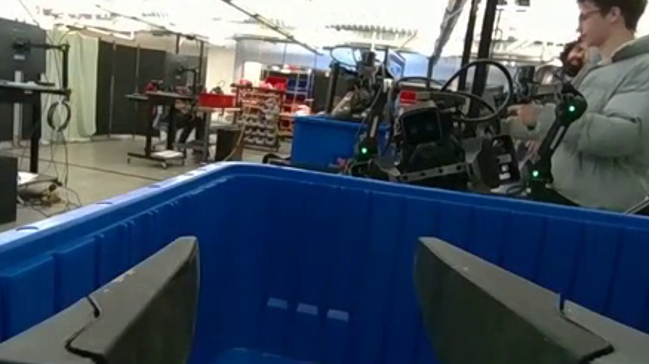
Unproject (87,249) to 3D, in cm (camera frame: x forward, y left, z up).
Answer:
(23.5, 12.2, -3.5)

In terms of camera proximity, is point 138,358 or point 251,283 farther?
point 251,283

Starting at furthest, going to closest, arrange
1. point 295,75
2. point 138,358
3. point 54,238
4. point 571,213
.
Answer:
point 295,75
point 571,213
point 54,238
point 138,358

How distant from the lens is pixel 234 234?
478mm

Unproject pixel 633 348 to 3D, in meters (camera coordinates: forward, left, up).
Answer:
(0.066, -0.039, -0.021)

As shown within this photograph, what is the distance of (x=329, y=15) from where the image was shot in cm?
559.7

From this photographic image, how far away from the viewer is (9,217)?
10.836 feet

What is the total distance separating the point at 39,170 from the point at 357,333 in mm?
4900

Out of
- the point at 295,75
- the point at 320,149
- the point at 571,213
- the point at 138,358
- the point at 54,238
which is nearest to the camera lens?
the point at 138,358

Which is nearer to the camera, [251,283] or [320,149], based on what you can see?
[251,283]

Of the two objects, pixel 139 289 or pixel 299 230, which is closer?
pixel 139 289

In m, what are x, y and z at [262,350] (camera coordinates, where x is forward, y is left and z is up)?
(0.510, 0.067, -0.180)

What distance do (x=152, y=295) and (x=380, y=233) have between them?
1.390 feet

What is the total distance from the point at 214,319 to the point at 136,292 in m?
0.395

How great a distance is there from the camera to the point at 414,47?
5596mm

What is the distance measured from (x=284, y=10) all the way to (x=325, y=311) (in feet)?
18.347

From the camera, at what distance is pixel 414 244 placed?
1.589ft

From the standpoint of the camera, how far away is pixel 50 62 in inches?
163.12

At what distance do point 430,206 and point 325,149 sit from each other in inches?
64.42

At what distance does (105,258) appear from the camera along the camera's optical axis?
0.253 m

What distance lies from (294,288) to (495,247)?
0.661 ft

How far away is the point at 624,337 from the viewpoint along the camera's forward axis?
0.225ft

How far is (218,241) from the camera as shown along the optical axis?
1.427 feet
